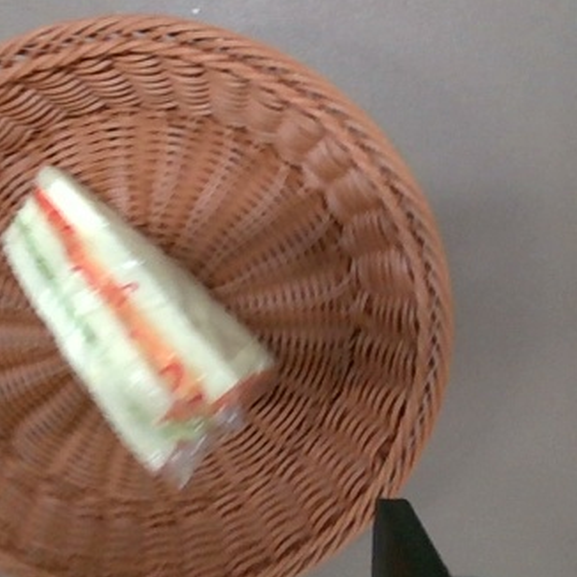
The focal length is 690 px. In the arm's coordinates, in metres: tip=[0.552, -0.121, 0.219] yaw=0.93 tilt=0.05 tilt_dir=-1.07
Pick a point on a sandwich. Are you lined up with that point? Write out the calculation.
Sandwich: pixel (130, 326)
Spot straight below the gripper: (198, 380)
Offset right in the picture ≈ -0.028 m
Offset up in the picture ≈ 0.014 m
Picture right, in the arm's axes = (cos(yaw), sin(yaw)) = (cos(0.93), sin(0.93)) = (0.598, 0.802)
Picture up, in the arm's axes = (-sin(yaw), cos(yaw)) = (-0.802, 0.598)
Move = offset right × picture right + offset up × picture up = -0.028 × (0.598, 0.802) + 0.014 × (-0.802, 0.598) = (-0.028, -0.014) m
Target = tip + move = (0.552, -0.121) + (-0.028, -0.014) = (0.524, -0.135) m
Distance to move = √((-0.028)² + (-0.014)²) = 0.031 m
Lined up (within 0.02 m)? 0.031 ≥ 0.02, so no
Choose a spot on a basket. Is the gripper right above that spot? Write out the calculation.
Basket: pixel (365, 261)
Spot straight below the gripper: (198, 380)
Offset right in the picture ≈ 0.078 m
Offset up in the picture ≈ 0.026 m
Picture right, in the arm's axes = (cos(yaw), sin(yaw)) = (cos(0.93), sin(0.93)) = (0.598, 0.802)
Picture up, in the arm's axes = (-sin(yaw), cos(yaw)) = (-0.802, 0.598)
Move = offset right × picture right + offset up × picture up = 0.078 × (0.598, 0.802) + 0.026 × (-0.802, 0.598) = (0.026, 0.078) m
Target = tip + move = (0.552, -0.121) + (0.026, 0.078) = (0.578, -0.043) m
Distance to move = √(0.026² + 0.078²) = 0.082 m
Lined up (within 0.02 m)? 0.082 ≥ 0.02, so no
